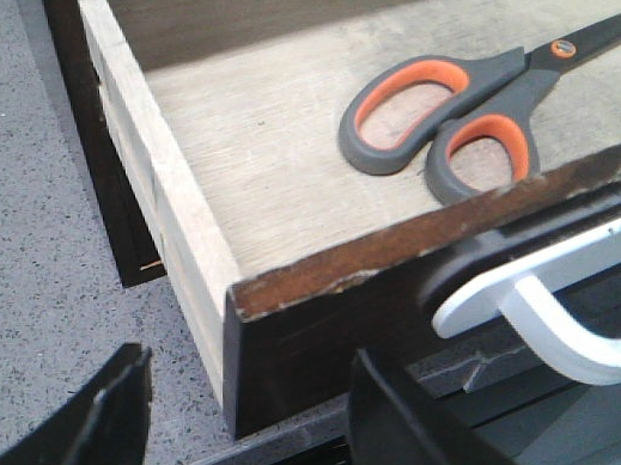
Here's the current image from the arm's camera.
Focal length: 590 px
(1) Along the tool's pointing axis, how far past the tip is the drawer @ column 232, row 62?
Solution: 19.0 cm.
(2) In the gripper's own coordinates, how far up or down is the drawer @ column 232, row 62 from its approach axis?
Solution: Up by 4.3 cm.
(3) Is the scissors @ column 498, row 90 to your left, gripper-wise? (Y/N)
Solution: N.
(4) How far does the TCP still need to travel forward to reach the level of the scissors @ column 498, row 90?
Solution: 16.3 cm.
